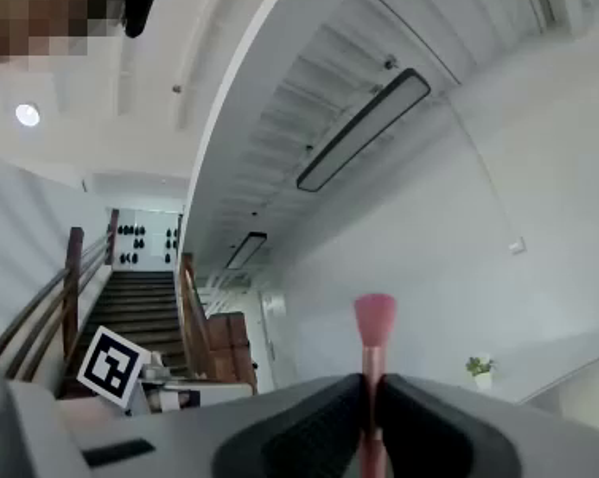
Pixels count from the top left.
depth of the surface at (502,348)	0.97 m
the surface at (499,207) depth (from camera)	1.09 m
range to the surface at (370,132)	1.41 m
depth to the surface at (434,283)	1.46 m
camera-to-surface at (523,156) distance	0.97 m
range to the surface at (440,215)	1.47 m
